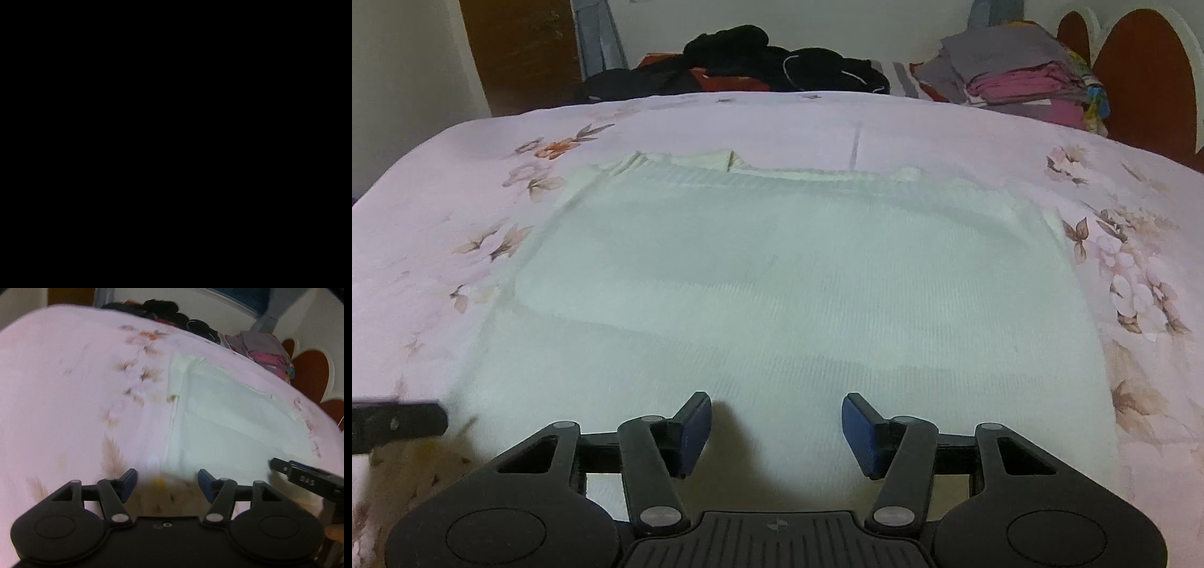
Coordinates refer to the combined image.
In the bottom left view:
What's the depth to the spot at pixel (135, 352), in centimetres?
29.1 centimetres.

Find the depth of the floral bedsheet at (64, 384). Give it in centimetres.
19.9 centimetres.

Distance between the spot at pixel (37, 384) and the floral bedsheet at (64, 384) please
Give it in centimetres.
5.2 centimetres.

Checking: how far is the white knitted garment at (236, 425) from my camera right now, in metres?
0.255 metres.

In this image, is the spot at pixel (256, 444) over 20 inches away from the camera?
No.

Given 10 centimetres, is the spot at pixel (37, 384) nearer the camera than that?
No.

